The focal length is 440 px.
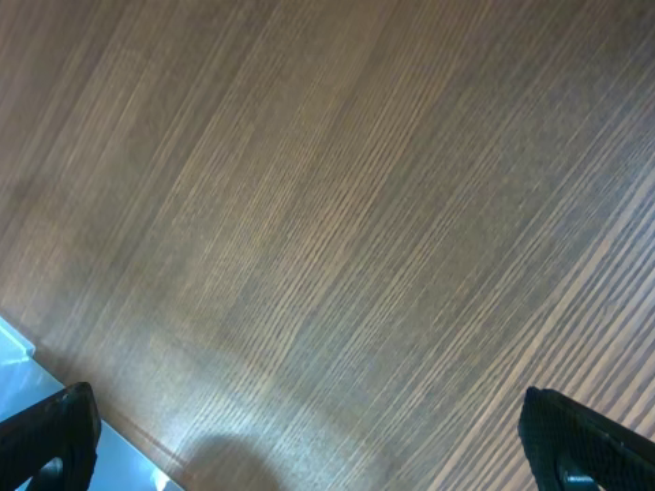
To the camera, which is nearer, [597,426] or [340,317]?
[597,426]

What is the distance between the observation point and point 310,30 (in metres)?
0.293

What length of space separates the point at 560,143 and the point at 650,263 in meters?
0.079

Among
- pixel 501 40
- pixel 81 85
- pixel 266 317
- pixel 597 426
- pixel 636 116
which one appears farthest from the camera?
pixel 81 85

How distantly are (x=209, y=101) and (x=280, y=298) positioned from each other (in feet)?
0.491

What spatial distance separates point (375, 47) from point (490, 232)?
0.448 feet

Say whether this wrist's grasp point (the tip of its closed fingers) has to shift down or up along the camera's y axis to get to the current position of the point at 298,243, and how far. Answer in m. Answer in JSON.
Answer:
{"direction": "up", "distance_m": 0.036}

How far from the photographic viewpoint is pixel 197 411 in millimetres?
318

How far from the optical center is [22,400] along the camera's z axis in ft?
1.079

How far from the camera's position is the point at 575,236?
246mm

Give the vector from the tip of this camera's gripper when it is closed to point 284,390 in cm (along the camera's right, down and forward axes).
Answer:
(-2.7, 6.3, 20.2)

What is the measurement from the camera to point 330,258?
11.34 inches

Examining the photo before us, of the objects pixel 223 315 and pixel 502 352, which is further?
pixel 223 315

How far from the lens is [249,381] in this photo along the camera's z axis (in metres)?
0.305

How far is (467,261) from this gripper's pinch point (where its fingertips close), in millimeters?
190

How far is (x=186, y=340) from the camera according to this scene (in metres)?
0.321

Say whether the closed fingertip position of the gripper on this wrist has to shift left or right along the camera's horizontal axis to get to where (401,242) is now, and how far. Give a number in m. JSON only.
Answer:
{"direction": "right", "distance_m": 0.047}

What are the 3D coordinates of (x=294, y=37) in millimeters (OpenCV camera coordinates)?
(-23, -140, 297)

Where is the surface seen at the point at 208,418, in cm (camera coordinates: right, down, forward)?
(-8.6, 12.4, 31.5)

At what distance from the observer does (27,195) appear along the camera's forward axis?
0.368 meters

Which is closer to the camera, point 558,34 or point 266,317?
point 558,34

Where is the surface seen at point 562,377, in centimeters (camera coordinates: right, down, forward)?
(13.1, 7.4, 24.8)

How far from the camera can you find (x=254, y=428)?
0.304 metres

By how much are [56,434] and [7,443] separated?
0.040ft

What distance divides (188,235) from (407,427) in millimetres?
198

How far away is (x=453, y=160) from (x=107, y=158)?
26.1 cm

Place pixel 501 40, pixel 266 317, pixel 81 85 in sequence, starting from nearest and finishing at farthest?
pixel 501 40
pixel 266 317
pixel 81 85
